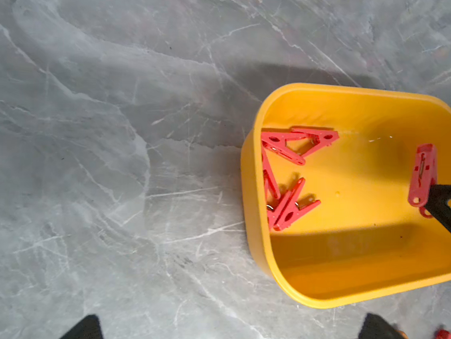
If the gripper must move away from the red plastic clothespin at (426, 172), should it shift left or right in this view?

Left

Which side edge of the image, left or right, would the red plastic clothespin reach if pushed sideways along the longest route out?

Left

